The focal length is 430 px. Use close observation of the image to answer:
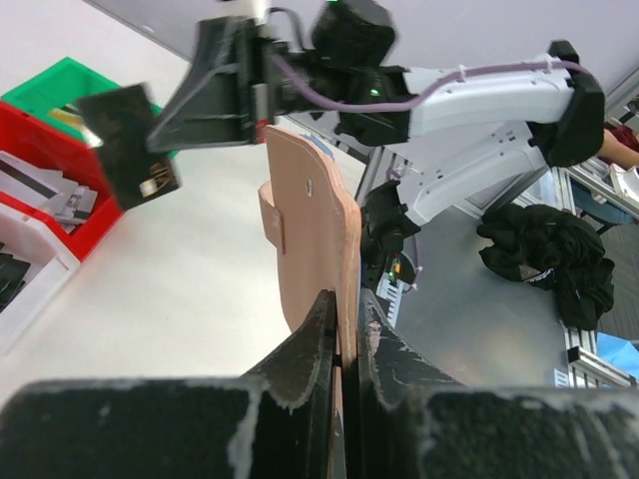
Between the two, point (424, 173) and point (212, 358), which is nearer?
point (212, 358)

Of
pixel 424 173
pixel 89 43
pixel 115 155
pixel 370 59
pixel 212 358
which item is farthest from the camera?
pixel 89 43

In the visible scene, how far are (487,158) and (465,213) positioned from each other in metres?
0.399

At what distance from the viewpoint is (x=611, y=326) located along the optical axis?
2.346 m

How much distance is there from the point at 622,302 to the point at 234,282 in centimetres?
280.7

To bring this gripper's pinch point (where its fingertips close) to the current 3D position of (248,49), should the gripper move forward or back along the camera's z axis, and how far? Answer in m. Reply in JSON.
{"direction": "forward", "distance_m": 0.206}

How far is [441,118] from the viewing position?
456 millimetres

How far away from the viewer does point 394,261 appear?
750mm

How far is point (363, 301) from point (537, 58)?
0.465 m

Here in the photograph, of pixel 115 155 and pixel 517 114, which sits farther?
pixel 517 114

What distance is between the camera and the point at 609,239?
295.4cm

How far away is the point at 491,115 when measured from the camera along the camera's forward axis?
460 mm

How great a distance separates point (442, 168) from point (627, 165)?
3.835 feet

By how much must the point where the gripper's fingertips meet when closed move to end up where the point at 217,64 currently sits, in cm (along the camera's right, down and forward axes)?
(-9.0, -15.8, 19.9)

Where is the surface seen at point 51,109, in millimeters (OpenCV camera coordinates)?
(-365, -178, 616)

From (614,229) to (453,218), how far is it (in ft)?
9.598

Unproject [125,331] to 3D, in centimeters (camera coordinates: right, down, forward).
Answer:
(-22.5, 10.8, 52.0)

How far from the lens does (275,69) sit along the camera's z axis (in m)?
0.369

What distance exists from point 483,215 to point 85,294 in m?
0.771

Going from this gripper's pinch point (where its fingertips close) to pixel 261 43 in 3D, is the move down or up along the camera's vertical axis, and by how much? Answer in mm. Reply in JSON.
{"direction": "up", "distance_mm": 177}

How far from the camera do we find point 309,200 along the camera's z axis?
0.146 meters

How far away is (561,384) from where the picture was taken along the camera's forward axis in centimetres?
75.5

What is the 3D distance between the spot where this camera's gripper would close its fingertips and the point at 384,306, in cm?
55.9

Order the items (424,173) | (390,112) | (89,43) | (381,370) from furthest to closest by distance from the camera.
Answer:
(89,43) → (424,173) → (390,112) → (381,370)

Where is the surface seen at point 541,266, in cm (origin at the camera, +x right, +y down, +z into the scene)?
(45.3, 5.6, 84.5)

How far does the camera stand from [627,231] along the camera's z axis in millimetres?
3169
